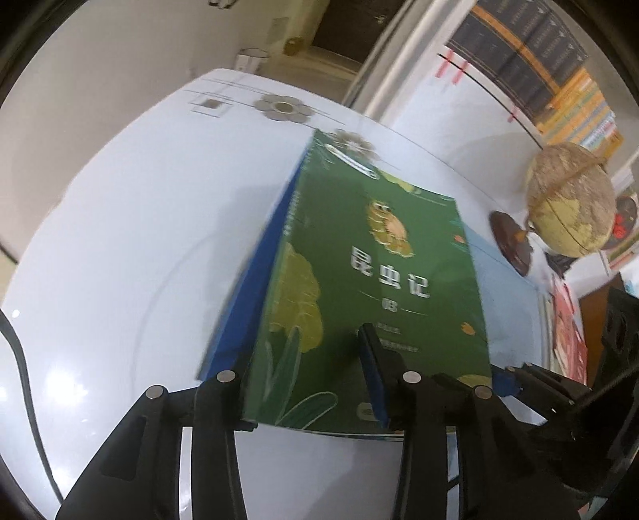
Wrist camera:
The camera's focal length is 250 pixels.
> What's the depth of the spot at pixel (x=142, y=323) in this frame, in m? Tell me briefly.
Looking through the camera, the spot at pixel (x=142, y=323) is about 0.131m away.
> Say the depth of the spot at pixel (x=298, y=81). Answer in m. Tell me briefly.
Seen from the camera, the spot at pixel (x=298, y=81) lies at a depth of 1.878m.
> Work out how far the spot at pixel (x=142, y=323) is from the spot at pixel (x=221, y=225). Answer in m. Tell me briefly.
As the crow flies, the spot at pixel (x=142, y=323) to the spot at pixel (x=221, y=225) is 0.096m.
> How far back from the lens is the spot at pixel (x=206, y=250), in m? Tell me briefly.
The spot at pixel (x=206, y=250) has a depth from the camera of 0.170m.
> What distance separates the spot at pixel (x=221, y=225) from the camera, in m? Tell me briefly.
The distance between the lens and the spot at pixel (x=221, y=225) is 0.183m.
